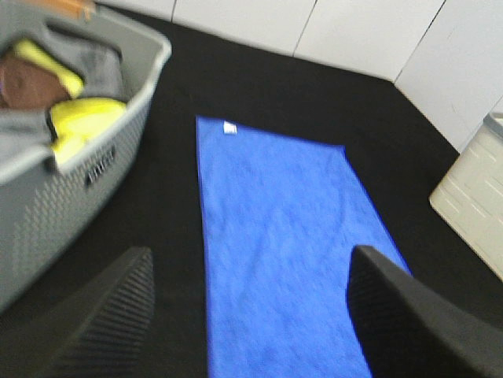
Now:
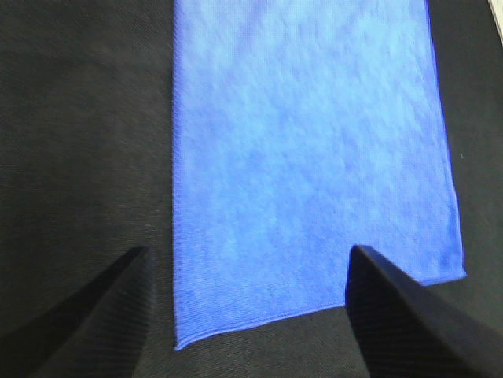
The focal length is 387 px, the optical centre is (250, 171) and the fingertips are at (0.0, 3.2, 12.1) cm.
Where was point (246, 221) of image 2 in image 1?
out of view
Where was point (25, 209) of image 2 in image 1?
out of view
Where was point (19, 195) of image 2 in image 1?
out of view
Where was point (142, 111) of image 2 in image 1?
[186, 326]
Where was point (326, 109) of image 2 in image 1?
[321, 312]
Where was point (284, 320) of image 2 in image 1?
out of view
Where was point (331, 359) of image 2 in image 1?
out of view
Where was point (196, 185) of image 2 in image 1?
[225, 374]
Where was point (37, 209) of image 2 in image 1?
out of view
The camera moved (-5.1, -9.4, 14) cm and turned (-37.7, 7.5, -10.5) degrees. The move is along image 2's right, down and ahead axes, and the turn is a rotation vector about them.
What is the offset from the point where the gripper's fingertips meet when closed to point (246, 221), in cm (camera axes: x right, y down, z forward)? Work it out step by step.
In image 1: out of view, so can't triangulate
Depth ≈ 29.0 cm
Right of the camera = (x - centre x) * depth / focal length = (246 - 250) * 29.0 / 387 = -0.3 cm
Down from the camera = (y - centre y) * depth / focal length = (221 - 171) * 29.0 / 387 = 3.7 cm
From the fingertips = (right, down, depth) - fingertips = (-0.3, 3.7, 29.0) - (0.0, 3.2, 12.1) = (-0.3, 0.5, 16.9) cm
Between the fingers? no
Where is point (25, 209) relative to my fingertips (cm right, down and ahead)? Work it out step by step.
In image 1: out of view, so can't triangulate
Depth ≈ 21.9 cm
Right of the camera = (x - centre x) * depth / focal length = (25 - 250) * 21.9 / 387 = -12.7 cm
Down from the camera = (y - centre y) * depth / focal length = (209 - 171) * 21.9 / 387 = 2.2 cm
From the fingertips = (right, down, depth) - fingertips = (-12.7, 2.2, 21.9) - (0.0, 3.2, 12.1) = (-12.7, -1.0, 9.8) cm
Between the fingers? no
